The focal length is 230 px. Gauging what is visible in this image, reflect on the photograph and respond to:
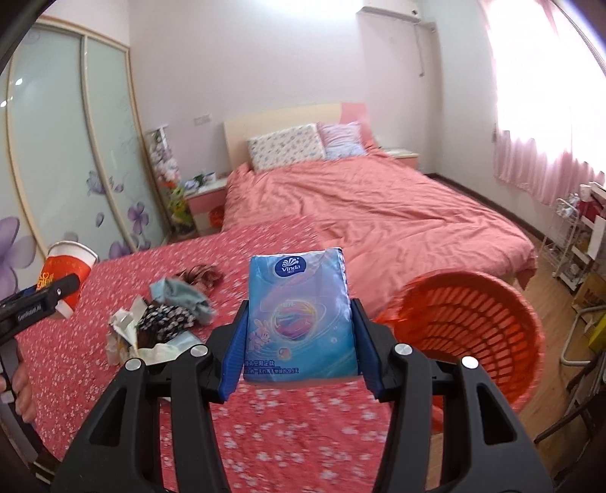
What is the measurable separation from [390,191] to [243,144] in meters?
1.43

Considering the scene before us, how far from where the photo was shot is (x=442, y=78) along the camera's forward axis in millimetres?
1891

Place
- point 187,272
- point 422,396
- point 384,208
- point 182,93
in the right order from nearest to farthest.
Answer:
point 422,396
point 187,272
point 384,208
point 182,93

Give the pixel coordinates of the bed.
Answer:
(95,360)

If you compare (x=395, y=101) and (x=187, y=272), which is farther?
(x=395, y=101)

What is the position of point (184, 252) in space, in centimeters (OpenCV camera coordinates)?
(-27.7, 1.1, 49.9)

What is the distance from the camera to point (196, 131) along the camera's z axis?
188.9cm

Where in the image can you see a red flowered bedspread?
[75, 366]

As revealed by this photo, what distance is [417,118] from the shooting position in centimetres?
227.4

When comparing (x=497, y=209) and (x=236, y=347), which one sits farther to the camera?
(x=497, y=209)

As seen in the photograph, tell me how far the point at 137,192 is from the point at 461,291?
2.25 meters

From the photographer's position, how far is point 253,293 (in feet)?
0.35

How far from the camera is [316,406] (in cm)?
20.2

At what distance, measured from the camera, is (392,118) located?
7.336 ft

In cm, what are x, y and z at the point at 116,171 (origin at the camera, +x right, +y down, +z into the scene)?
(-145.7, -59.5, 132.2)

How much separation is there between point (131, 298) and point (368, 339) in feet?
1.59

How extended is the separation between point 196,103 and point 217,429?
2399mm

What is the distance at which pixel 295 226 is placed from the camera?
1.742ft

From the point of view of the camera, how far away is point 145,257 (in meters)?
0.51
